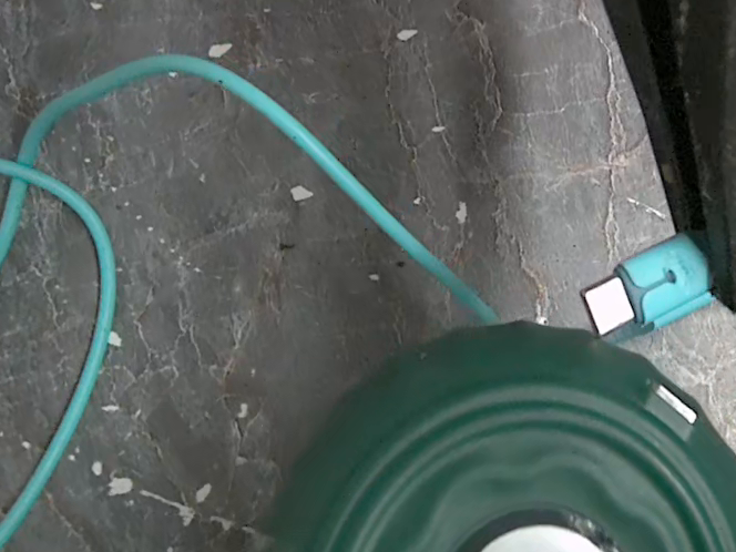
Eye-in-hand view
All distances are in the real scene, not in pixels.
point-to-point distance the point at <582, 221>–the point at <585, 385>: 5.0 inches
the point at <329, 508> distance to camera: 4.2 inches
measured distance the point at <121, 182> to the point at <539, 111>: 4.9 inches
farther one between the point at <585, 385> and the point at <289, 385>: the point at <289, 385>
